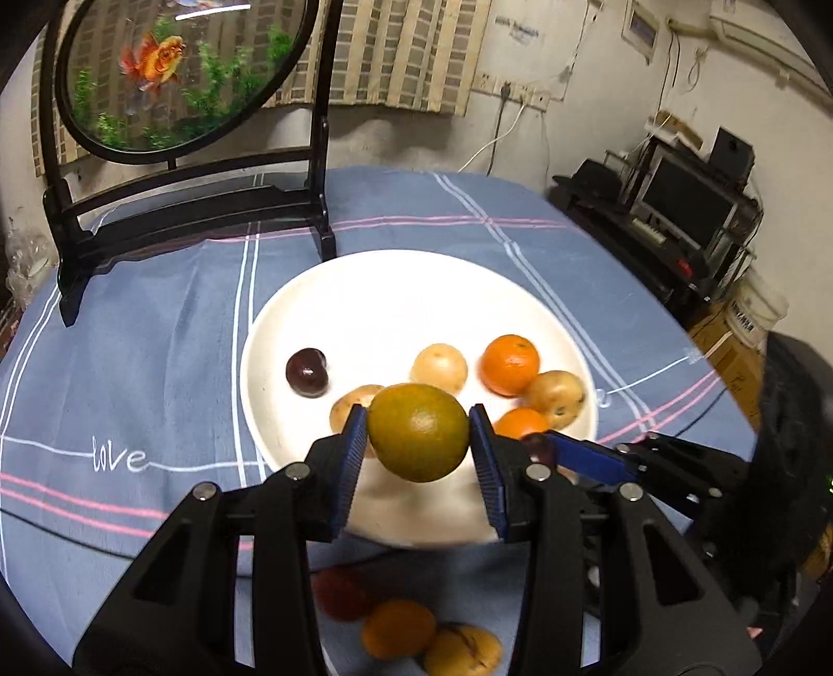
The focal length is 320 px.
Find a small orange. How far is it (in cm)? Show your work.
Pixel: (510, 362)
Endpoints: (489, 389), (528, 340)
Size in the image = sqrt((528 - 489)^2 + (389 - 340)^2) = 63 px
Physical size: about 4.5 cm
Distance from the camera = focal length * physical size / size in the image = 320 * 4.5 / 63 = 22.9 cm
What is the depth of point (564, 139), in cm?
105.3
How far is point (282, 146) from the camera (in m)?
0.80
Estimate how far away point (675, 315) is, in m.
0.81
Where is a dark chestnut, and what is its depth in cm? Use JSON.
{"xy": [307, 376], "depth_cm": 19.5}
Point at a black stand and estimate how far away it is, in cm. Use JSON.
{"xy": [305, 209], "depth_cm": 34.5}
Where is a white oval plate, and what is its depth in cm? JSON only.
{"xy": [371, 308], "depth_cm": 27.0}
